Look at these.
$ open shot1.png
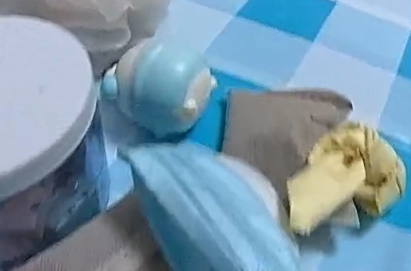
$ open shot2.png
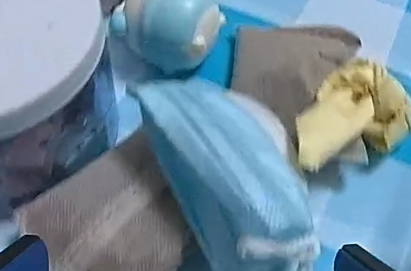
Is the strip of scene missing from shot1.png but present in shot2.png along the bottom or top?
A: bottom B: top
A
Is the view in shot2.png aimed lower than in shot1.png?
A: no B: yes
B
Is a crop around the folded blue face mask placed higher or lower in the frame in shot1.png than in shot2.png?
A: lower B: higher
A
